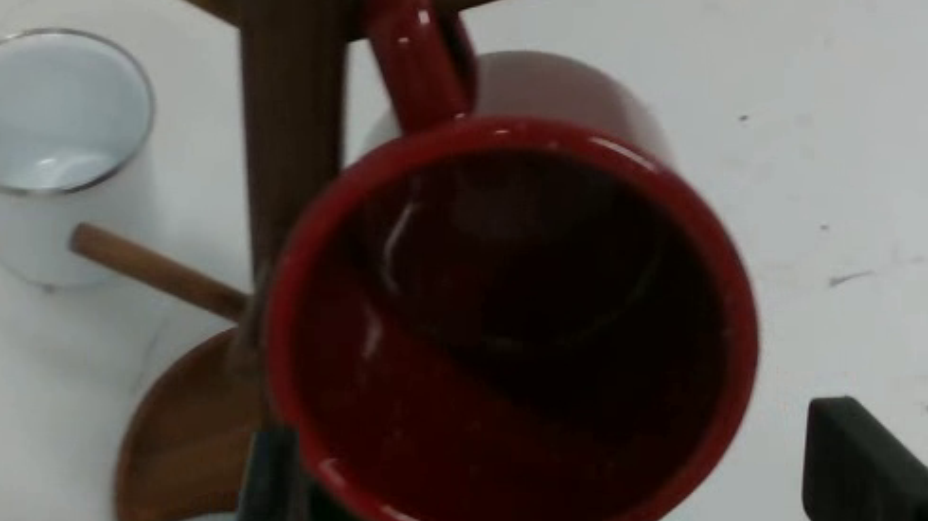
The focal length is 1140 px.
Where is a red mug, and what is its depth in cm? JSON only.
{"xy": [514, 334], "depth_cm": 30.3}
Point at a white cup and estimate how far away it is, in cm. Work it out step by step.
Position in the image: (46, 112)
Opposite edges: (45, 29), (45, 285)
Size in the image = 285 - 29 = 256 px
Actual size: about 10.5 cm
Distance = focal length * actual size / size in the image = 1140 * 10.5 / 256 = 46.8 cm
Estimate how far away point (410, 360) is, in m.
0.294
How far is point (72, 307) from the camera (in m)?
0.489
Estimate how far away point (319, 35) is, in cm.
22.6
